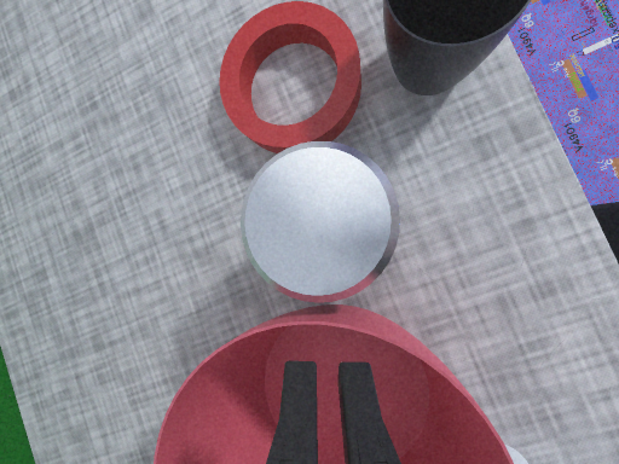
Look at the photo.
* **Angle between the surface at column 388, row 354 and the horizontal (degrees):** 0
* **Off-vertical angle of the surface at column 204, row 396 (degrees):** 7
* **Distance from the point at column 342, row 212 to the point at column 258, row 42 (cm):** 18.1
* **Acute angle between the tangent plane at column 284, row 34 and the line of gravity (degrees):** 0
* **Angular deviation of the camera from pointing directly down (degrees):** 11
